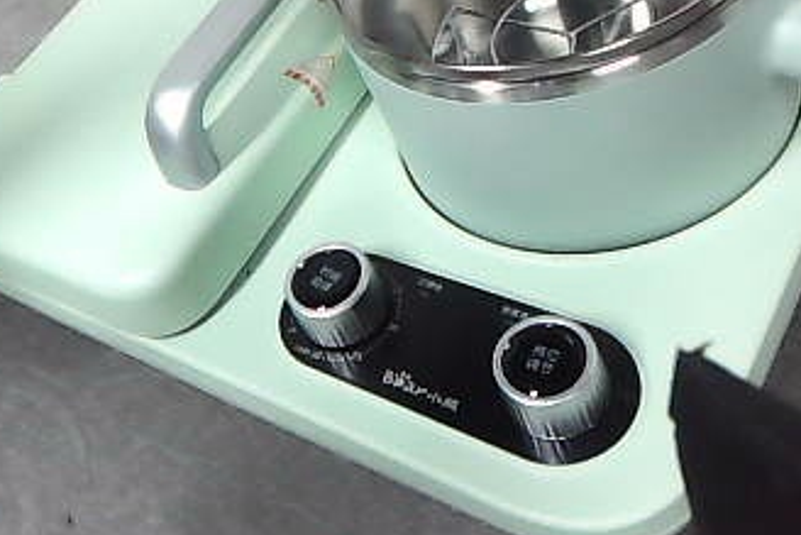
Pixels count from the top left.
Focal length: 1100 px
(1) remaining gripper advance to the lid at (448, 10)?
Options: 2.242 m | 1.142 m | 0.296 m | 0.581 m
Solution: 0.296 m
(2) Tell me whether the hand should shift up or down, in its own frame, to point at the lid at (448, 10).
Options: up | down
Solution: down
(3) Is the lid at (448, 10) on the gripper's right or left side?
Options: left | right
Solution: right
